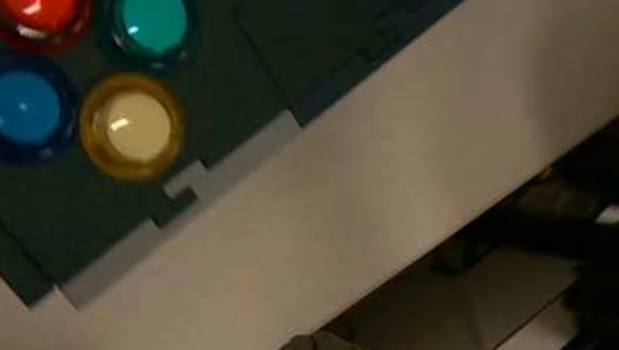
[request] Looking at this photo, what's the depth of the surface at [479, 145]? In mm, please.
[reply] Approximately 383 millimeters
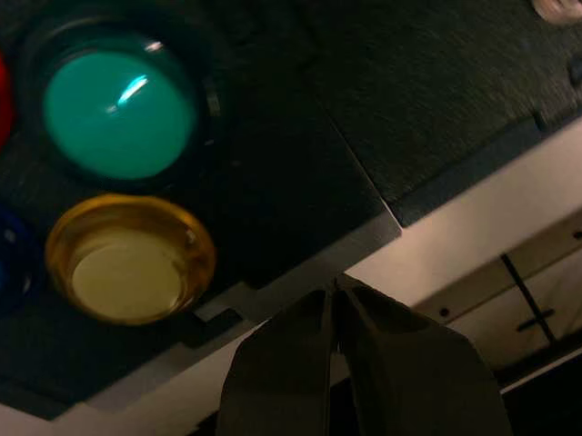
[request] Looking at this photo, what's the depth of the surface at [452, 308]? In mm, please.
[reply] Approximately 380 millimeters
